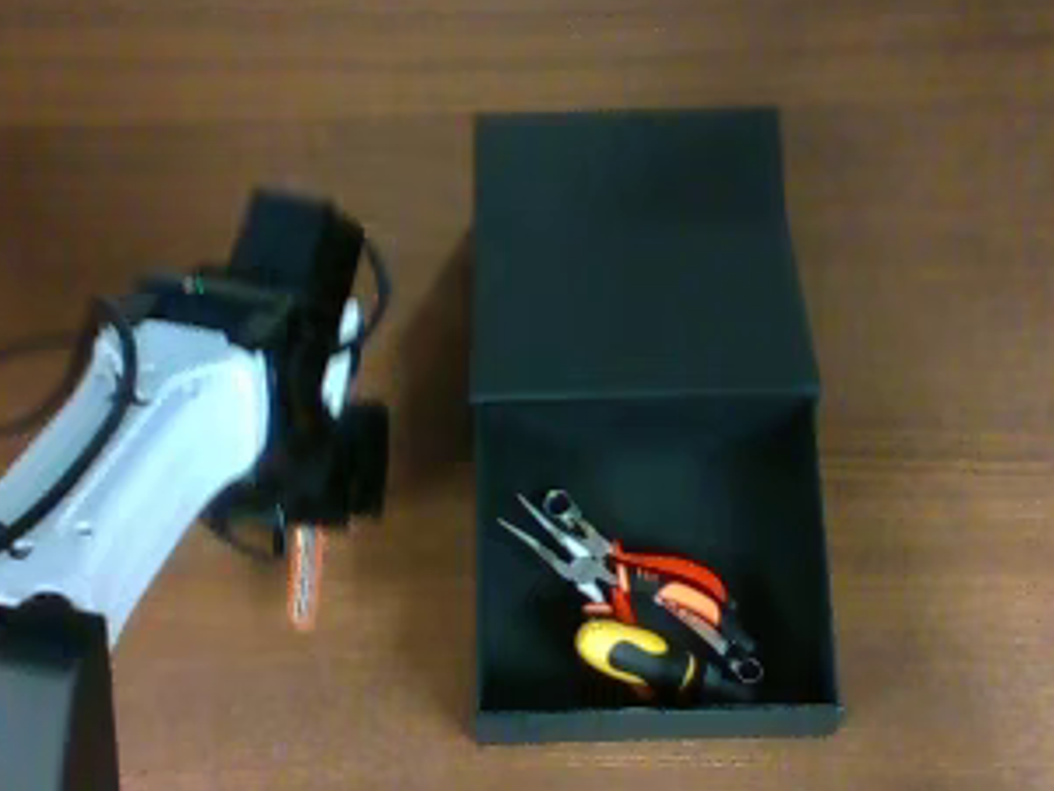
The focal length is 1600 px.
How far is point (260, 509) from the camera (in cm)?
80.8
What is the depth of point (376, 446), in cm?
81.9
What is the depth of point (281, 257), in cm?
71.6
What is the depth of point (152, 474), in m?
0.550
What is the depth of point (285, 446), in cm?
72.1
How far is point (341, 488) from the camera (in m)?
0.812
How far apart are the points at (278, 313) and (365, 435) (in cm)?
18.7
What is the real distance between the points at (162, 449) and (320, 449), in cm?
20.8
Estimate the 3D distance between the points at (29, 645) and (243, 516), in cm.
35.1
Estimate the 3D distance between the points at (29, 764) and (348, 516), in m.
0.357
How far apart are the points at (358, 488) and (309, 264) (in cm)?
13.7
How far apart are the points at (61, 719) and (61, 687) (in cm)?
0.9
